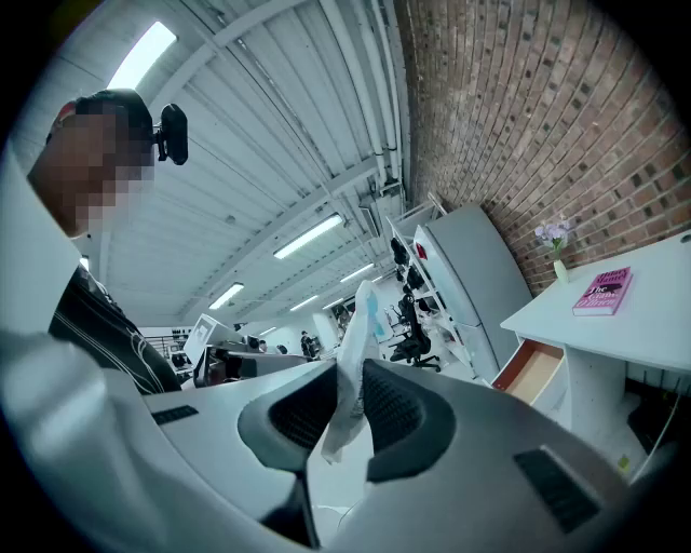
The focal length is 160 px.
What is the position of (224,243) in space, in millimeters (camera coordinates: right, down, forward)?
(-2058, -580, 2322)

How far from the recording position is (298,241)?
8.465ft

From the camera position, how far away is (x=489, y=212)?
1.079 metres

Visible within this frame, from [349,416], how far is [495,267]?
146.9 centimetres

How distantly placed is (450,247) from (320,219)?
2.399 m

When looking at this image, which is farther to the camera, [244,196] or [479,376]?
[244,196]

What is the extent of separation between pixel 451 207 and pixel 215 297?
4.739m

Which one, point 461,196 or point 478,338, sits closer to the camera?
point 478,338

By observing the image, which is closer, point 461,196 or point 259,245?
point 461,196

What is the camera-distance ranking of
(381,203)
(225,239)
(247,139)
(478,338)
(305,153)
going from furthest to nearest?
(381,203) > (225,239) > (305,153) > (247,139) > (478,338)

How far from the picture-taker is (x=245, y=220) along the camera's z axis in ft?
7.138

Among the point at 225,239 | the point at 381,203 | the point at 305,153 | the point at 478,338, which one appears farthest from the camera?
the point at 381,203

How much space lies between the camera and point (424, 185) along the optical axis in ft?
6.370

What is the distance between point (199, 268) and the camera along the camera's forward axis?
2.441m

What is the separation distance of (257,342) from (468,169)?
69.81 inches

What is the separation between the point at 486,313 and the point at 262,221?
299.8cm

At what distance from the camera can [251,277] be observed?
11.535 ft

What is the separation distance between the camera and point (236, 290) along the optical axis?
9.859 feet

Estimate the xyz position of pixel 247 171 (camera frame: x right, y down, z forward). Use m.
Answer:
(-1.165, -1.262, 1.539)

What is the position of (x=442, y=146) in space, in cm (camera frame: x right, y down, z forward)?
(90.7, -125.0, 115.4)

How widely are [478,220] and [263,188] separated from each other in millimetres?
2423

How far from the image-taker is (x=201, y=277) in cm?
266.5

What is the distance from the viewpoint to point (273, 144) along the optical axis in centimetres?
139.7
